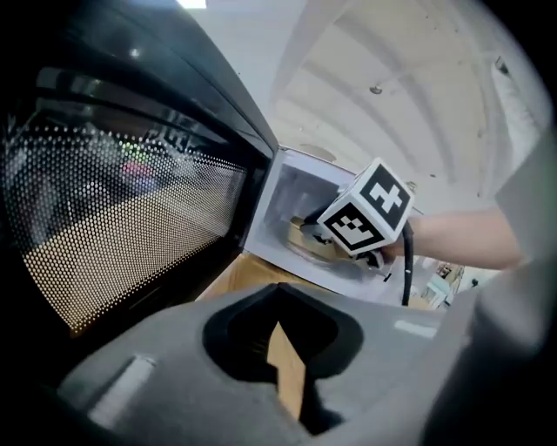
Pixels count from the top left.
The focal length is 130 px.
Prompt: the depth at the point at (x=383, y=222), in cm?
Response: 9.9 cm.

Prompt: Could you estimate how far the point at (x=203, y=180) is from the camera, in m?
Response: 0.108 m.

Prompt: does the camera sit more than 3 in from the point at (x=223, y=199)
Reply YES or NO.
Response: YES.

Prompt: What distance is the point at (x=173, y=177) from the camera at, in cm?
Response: 7.6 cm.

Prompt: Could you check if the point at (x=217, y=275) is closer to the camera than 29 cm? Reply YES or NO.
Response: YES.

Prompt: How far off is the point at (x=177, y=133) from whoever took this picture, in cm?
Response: 6.1 cm.

